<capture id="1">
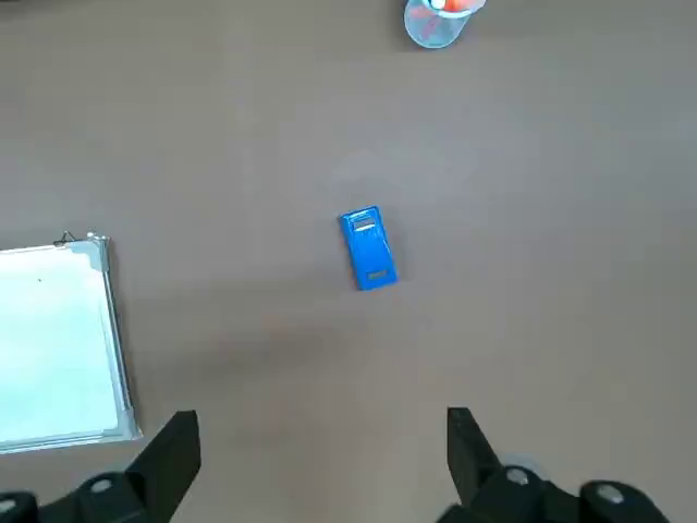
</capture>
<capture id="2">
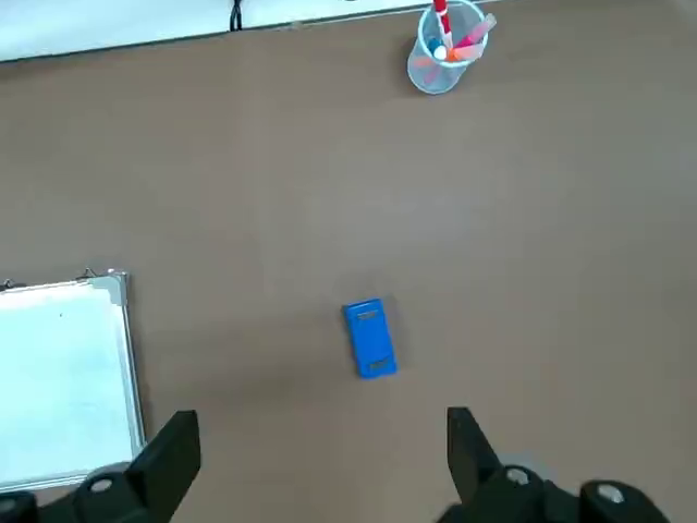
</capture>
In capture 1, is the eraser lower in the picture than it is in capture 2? No
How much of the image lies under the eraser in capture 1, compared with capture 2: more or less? More
